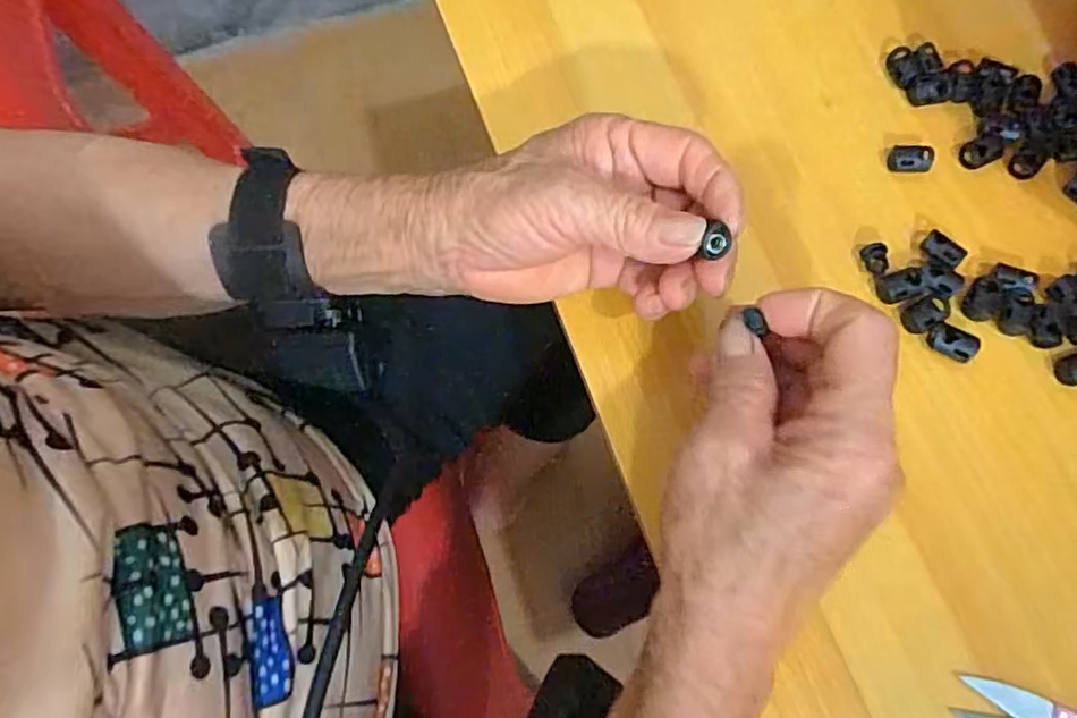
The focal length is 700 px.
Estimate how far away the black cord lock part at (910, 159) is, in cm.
34.5
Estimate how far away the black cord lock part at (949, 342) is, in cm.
31.1
